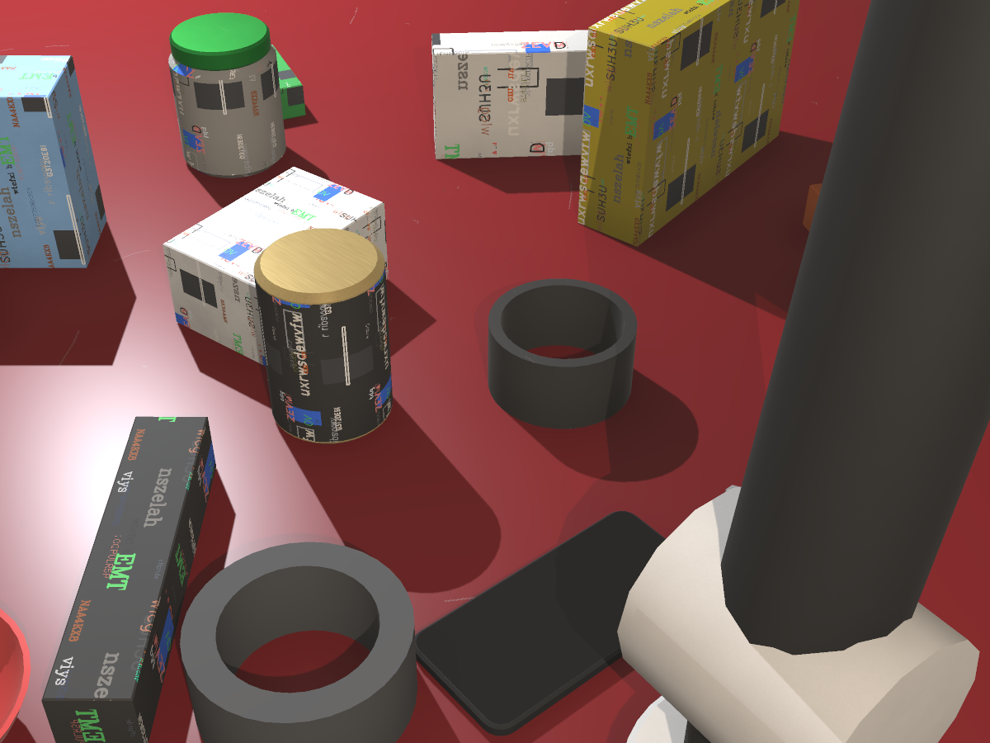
Given the jar at pixel (x=227, y=94) and the phone at pixel (x=539, y=626), the farther one from the lens is the jar.
Of the can at pixel (x=325, y=333) and the box at pixel (x=677, y=105), the one nearer the lens is the can.
Seen from the camera, the spot at (x=406, y=481) lies at a depth of 0.75 metres.
The spot at (x=613, y=600) sits 0.67 metres from the camera.
Between the spot at (x=813, y=474) and the spot at (x=474, y=12), the lens is nearest to the spot at (x=813, y=474).
The z-distance from the camera to the spot at (x=922, y=600) is 0.68 metres.
Seen from the camera, the spot at (x=164, y=266) lies at a depth of 0.92 metres.
The jar at pixel (x=227, y=94) lies at a distance from the can at pixel (x=325, y=333) of about 0.33 metres.
